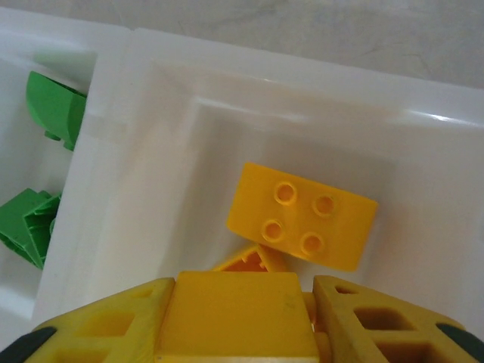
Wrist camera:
To bring the yellow lego at (x=316, y=222) to the yellow brick at (x=228, y=317), is the motion to the right or to the left in the image? -> left
If the gripper picked up the yellow brick at (x=228, y=317), would it bring it closer to the camera or farther from the camera to place it at the yellow lego at (x=316, y=222)? -> farther
Hey, can you tell me if the yellow lego at (x=316, y=222) is narrower than 0.6 in? Return a boolean. -> false
quick one: in the image, would the yellow lego at (x=316, y=222) go down or up to get to the yellow brick at (x=228, y=317)? -> down
